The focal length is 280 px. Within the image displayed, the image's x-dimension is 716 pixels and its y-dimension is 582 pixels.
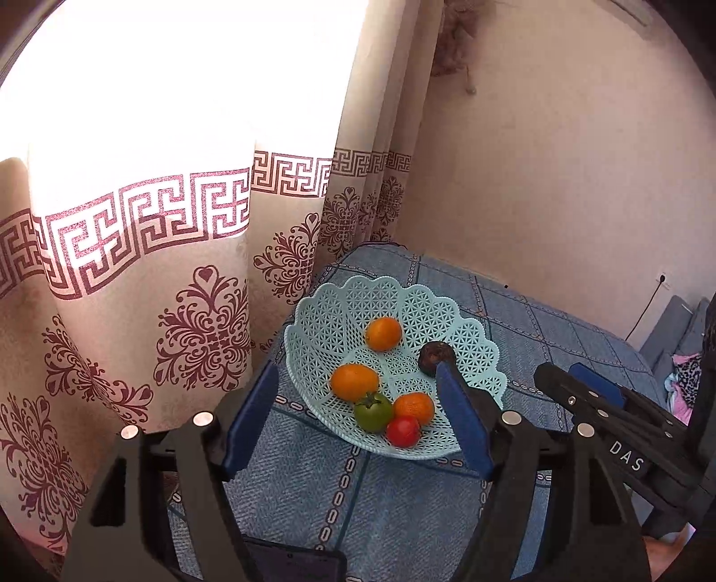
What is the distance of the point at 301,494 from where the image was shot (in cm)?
16.4

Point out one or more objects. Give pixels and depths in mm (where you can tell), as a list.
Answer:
- green tomato [372, 412]: 203 mm
- patterned curtain [178, 291]: 175 mm
- red tomato [403, 431]: 190 mm
- dark brown fruit [435, 357]
- light-blue lattice basket [313, 309]: 278 mm

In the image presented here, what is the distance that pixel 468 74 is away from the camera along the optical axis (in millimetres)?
755

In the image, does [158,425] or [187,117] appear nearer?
[187,117]

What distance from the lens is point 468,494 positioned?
0.589 ft

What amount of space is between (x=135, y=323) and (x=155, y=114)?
5.23 inches

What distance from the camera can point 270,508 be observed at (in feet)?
0.487

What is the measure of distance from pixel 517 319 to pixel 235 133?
19.31 inches

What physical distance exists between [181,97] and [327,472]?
0.921ft

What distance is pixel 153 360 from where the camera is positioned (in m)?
0.164

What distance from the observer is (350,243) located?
561mm

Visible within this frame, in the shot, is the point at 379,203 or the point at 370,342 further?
the point at 379,203

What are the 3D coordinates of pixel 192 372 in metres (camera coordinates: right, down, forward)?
(-0.151, 0.073, 0.216)

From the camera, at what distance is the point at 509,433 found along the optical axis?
66 millimetres

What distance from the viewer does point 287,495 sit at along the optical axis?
6.29 inches

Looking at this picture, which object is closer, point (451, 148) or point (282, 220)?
point (282, 220)

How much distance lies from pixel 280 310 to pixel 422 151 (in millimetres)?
907

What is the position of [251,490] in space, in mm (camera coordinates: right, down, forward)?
(-77, 146, 155)
